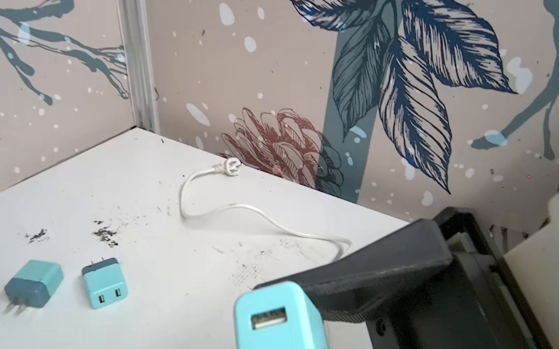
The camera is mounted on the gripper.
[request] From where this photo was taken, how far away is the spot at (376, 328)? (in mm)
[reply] about 176 mm
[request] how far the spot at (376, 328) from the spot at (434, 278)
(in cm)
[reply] about 4.5 cm
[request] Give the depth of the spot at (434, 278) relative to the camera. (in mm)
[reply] about 149 mm
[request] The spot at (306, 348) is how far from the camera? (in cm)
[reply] about 10.4 cm
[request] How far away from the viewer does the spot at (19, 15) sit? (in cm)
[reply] about 54.9 cm
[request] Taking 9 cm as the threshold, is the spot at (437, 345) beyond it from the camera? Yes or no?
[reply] yes
